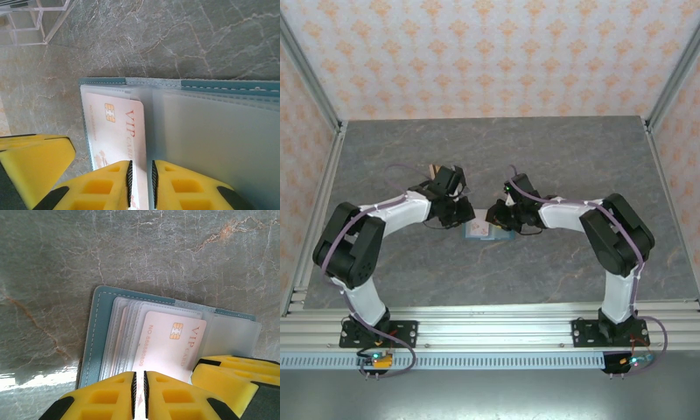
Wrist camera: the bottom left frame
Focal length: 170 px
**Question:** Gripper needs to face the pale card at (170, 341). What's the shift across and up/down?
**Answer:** Move 0.021 m right and 0.006 m up.

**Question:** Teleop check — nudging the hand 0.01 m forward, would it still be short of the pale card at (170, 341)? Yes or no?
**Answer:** yes

